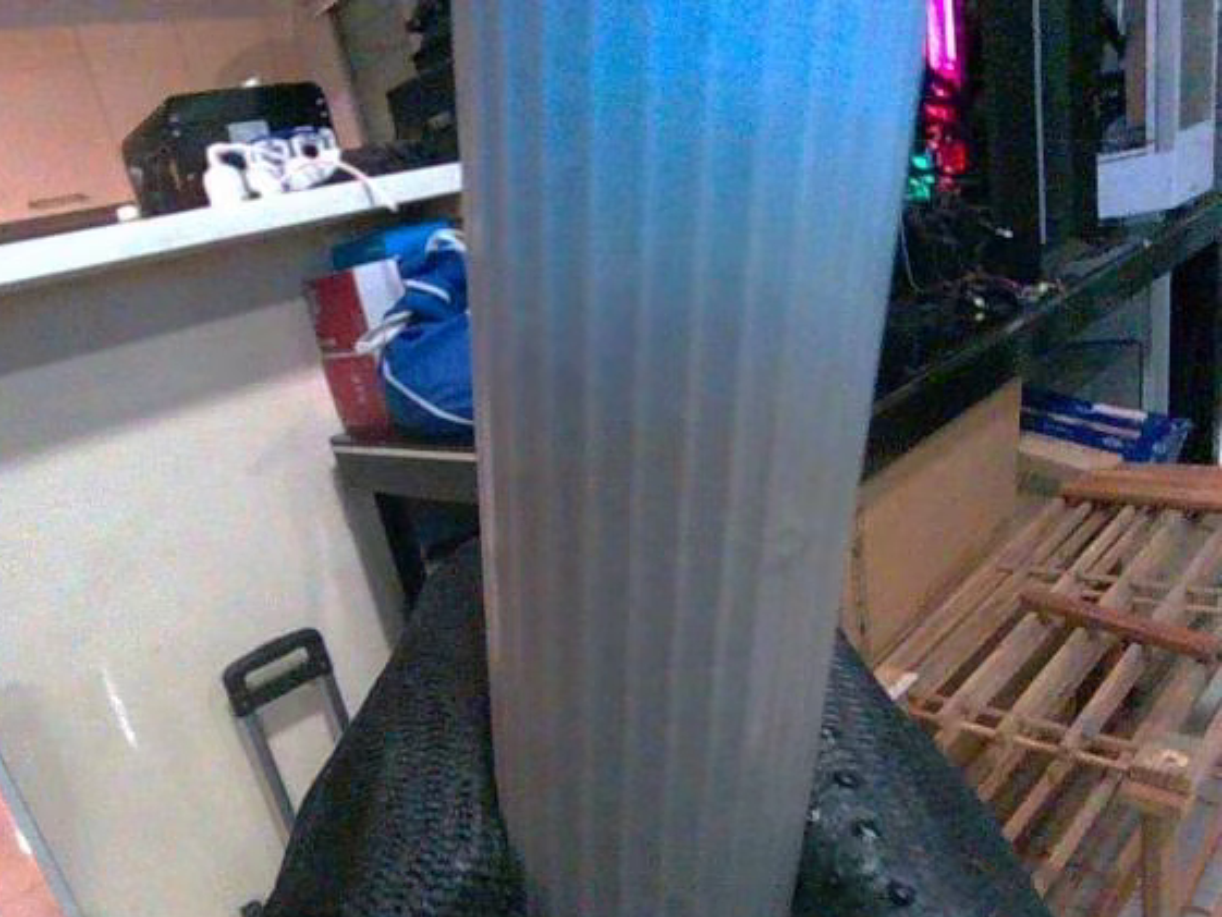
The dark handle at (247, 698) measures 74 mm across.
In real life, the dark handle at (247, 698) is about 143 mm long.
